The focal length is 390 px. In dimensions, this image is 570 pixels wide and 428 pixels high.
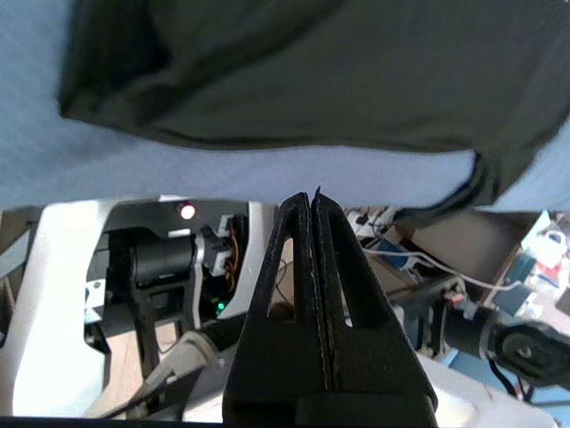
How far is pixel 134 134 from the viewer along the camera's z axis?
0.648ft

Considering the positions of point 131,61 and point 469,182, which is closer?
point 131,61

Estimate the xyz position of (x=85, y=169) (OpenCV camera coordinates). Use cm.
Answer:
(-10.5, -2.4, 20.0)

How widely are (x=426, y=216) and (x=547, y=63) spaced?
234 mm

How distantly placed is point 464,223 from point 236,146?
4.337 ft

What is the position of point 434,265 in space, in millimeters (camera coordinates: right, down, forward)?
(546, 187, 1430)

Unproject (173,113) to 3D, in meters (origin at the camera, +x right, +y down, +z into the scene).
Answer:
(-0.058, -0.052, 0.200)

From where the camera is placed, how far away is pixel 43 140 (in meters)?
0.18

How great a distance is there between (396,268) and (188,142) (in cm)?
144.4

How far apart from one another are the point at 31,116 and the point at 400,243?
58.64 inches

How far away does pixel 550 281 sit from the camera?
132.6cm

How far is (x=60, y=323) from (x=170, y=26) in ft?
1.86

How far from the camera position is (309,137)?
281 millimetres

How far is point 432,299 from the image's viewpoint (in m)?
0.63

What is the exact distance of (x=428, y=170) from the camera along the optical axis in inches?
17.15

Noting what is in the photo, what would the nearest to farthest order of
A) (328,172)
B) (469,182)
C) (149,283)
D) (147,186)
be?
(147,186) < (328,172) < (469,182) < (149,283)

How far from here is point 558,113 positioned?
554 mm

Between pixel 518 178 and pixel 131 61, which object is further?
pixel 518 178

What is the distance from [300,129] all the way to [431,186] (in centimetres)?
26.4

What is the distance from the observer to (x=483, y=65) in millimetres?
374

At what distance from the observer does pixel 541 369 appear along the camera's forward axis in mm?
548

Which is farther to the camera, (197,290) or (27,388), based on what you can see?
(197,290)

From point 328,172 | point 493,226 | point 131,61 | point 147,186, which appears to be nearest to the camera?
point 131,61
